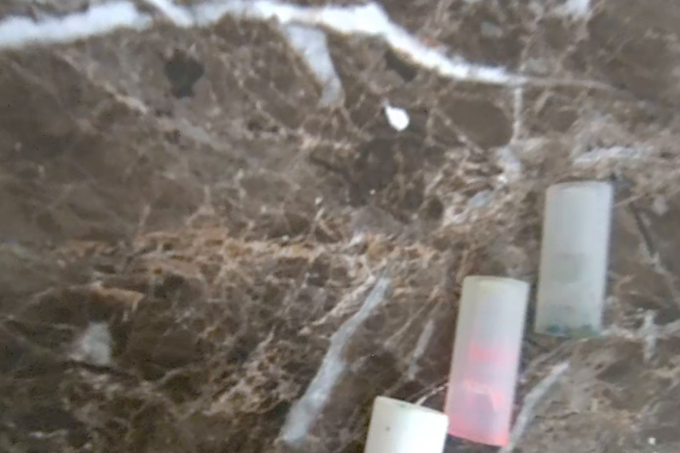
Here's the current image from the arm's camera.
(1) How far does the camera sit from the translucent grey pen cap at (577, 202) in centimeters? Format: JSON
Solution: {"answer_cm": 13.3}
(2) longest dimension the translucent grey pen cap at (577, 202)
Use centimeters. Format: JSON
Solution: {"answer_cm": 3.6}
